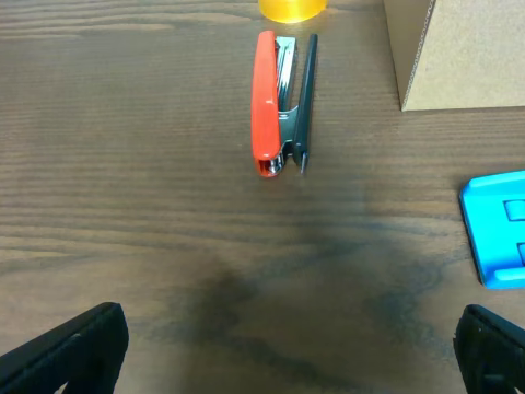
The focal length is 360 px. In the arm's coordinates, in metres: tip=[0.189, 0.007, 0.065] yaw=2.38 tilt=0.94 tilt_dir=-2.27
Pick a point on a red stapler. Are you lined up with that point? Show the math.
Red stapler: at (267, 104)
Going straight down, the gripper lands at: (299, 347)
Error right in the image ~ -0.015 m
Error up in the image ~ 0.123 m
Image right, in the arm's axes = (cos(yaw), sin(yaw)) = (cos(2.38), sin(2.38)) = (-0.724, 0.690)
Image up, in the arm's axes = (-sin(yaw), cos(yaw)) = (-0.690, -0.724)
Move = error right * image right + error up * image up = -0.015 * (-0.724, 0.690) + 0.123 * (-0.690, -0.724) = (-0.074, -0.099) m
New position = tip + move = (0.189, 0.007) + (-0.074, -0.099) = (0.115, -0.092) m
Distance to move = sqrt((-0.074)**2 + (-0.099)**2) = 0.124 m
Lined up (within 0.02 m)? 0.124 >= 0.02, so no
